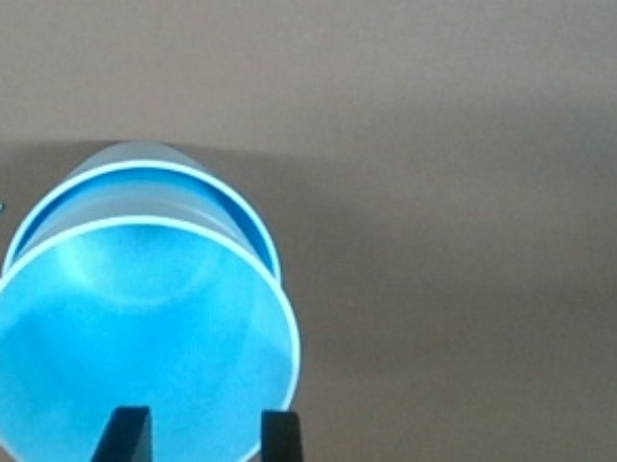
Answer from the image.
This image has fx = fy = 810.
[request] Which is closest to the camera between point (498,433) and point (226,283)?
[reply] point (226,283)
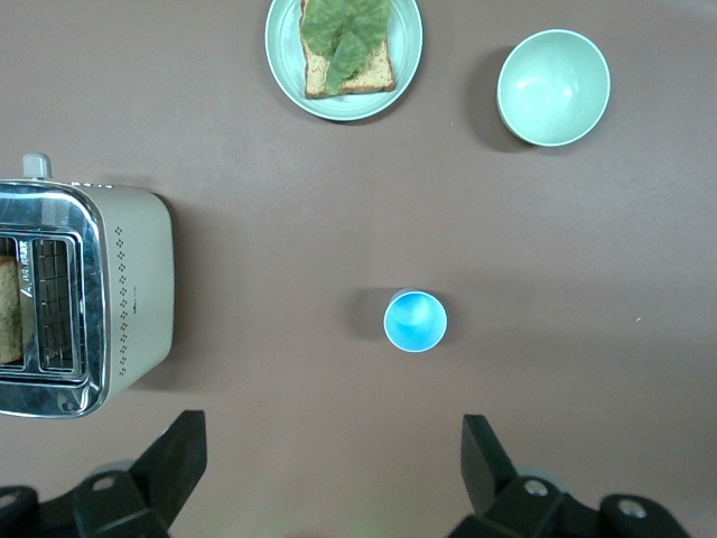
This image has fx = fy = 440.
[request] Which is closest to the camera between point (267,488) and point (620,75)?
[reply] point (620,75)
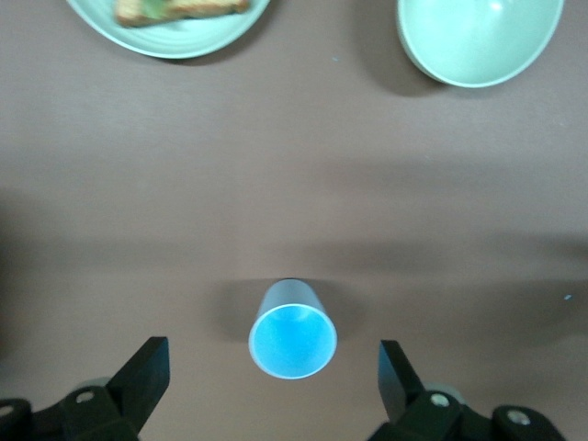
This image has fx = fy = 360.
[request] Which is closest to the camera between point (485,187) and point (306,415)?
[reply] point (485,187)
